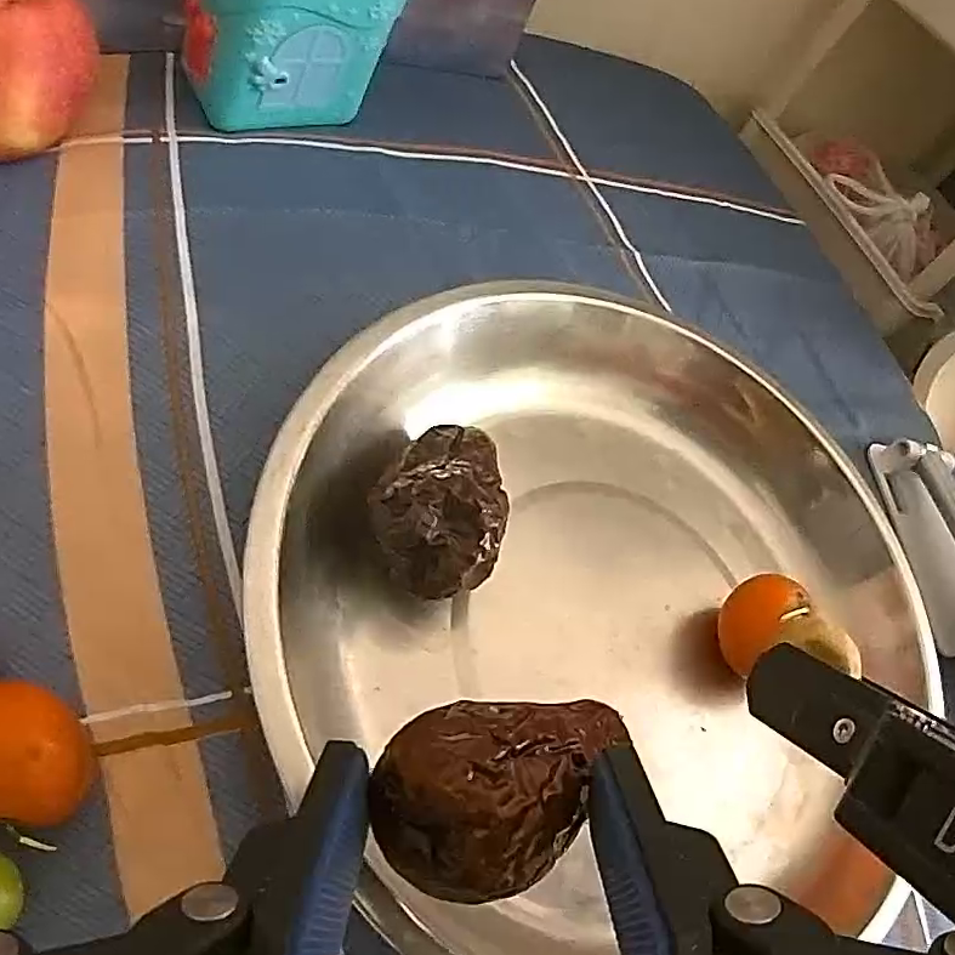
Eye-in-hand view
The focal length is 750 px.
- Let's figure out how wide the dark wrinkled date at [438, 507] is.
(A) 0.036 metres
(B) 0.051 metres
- (A) 0.036 metres
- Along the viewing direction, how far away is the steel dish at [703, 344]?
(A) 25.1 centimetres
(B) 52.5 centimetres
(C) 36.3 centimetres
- (A) 25.1 centimetres
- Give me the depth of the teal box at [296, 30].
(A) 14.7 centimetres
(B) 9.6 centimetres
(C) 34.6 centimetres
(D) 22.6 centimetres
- (D) 22.6 centimetres
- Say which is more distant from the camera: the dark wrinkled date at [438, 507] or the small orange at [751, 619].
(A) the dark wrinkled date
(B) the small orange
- (B) the small orange
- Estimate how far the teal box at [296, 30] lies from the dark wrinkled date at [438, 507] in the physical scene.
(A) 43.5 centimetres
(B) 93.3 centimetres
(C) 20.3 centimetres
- (C) 20.3 centimetres
